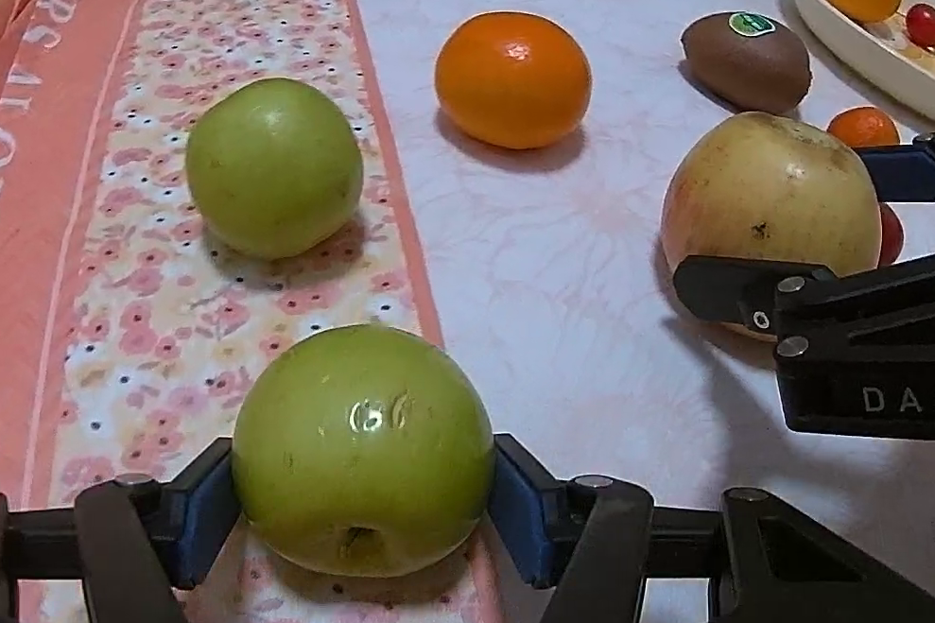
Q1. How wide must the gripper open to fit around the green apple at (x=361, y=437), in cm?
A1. Side to side, the width of the green apple at (x=361, y=437) is about 5.0 cm.

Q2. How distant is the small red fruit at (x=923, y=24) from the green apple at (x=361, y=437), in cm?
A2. The segment joining the green apple at (x=361, y=437) and the small red fruit at (x=923, y=24) has a length of 48.4 cm.

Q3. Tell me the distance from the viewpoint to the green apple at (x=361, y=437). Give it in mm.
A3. The green apple at (x=361, y=437) has a depth from the camera of 122 mm.

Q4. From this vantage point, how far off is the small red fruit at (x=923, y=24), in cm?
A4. Seen from the camera, the small red fruit at (x=923, y=24) lies at a depth of 34.1 cm.

